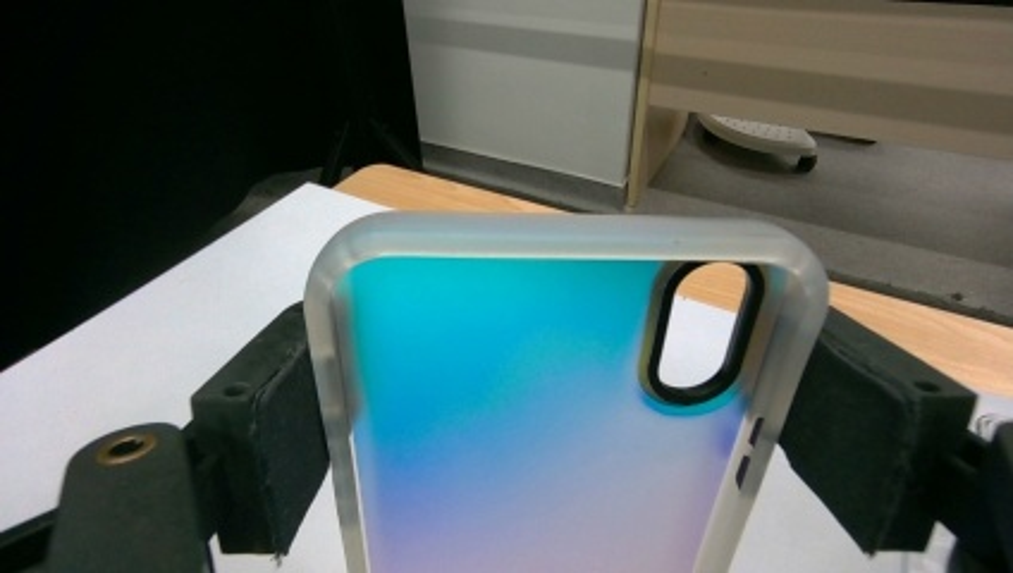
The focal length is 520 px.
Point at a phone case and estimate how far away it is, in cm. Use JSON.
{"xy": [526, 459], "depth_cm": 8.4}
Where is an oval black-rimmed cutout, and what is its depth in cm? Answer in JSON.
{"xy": [677, 395], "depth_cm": 8.1}
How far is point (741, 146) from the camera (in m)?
1.752
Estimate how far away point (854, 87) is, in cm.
114.4
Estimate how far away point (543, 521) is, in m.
0.090
